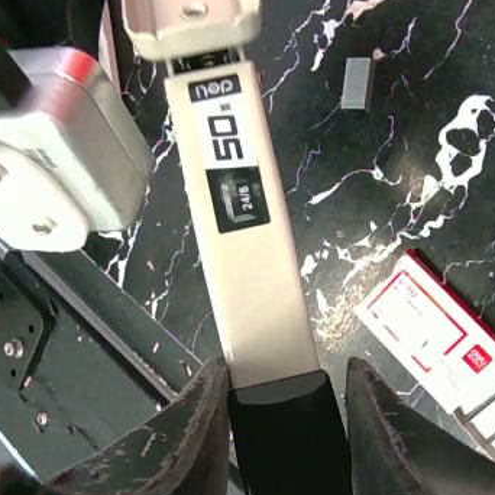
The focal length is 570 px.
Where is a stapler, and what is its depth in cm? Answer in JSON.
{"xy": [252, 238], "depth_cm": 13.6}
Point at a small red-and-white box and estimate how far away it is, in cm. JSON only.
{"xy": [476, 374], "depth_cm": 25.2}
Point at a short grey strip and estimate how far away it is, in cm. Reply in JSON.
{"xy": [359, 80], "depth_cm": 27.4}
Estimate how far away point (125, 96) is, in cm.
35.5
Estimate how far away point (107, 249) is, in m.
0.371
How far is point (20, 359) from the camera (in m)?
0.408
